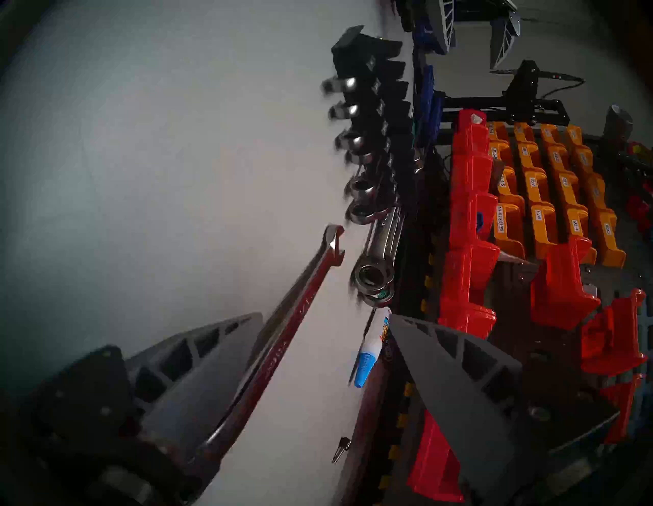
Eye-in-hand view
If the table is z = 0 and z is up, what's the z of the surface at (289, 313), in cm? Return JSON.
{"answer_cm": 0.0}
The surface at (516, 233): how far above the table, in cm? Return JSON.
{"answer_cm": 22.4}
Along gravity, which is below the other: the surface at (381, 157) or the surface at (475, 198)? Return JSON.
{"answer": "surface at (381, 157)"}
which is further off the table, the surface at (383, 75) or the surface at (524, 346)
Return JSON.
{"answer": "surface at (524, 346)"}
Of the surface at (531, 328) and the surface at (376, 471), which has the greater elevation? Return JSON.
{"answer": "surface at (531, 328)"}
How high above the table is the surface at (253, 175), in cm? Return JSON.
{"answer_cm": 0.0}
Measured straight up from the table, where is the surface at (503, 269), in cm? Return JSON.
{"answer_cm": 20.3}
